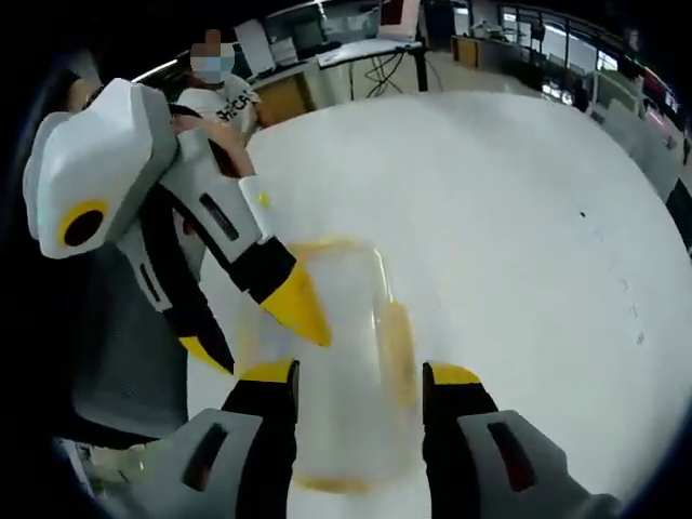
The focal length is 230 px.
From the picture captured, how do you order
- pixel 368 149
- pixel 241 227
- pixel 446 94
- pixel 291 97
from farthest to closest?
pixel 291 97
pixel 446 94
pixel 368 149
pixel 241 227

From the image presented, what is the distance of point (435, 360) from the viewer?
18.0 cm

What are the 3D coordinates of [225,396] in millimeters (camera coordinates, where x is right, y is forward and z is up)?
(-145, 196, -150)

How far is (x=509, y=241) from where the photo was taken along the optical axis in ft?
0.719

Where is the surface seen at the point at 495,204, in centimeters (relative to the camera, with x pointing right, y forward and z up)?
(18.3, 24.9, 7.6)

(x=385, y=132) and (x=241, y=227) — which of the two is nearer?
(x=241, y=227)

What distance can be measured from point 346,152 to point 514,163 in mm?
288

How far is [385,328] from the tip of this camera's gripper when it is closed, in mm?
80

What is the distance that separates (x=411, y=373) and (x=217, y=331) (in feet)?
0.522

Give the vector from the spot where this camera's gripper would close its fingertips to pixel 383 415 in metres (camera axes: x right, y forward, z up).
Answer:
(0.014, 0.038, -0.076)

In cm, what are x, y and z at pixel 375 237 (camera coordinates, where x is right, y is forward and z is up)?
(2.5, 25.9, 3.0)

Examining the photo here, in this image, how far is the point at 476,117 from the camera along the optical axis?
0.374 metres

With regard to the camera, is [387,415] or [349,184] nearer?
[387,415]

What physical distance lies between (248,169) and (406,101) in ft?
1.733

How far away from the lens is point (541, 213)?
22.7cm

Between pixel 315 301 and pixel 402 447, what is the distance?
0.153m

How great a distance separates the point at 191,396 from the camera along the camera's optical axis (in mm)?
200

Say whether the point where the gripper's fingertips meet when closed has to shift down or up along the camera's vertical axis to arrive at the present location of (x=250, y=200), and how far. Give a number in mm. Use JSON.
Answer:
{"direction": "up", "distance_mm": 84}

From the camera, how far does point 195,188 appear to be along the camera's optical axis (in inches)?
3.18

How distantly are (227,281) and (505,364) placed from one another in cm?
33.7

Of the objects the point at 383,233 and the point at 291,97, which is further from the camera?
the point at 291,97

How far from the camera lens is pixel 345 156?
359 mm

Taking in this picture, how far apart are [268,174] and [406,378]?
39.6cm

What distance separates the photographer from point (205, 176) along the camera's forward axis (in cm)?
8.0

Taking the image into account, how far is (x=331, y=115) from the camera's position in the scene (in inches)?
18.87

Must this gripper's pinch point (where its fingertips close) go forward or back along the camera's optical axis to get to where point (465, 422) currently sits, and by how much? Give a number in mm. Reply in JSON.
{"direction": "back", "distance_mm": 74}

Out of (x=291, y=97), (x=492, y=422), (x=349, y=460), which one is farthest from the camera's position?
(x=291, y=97)
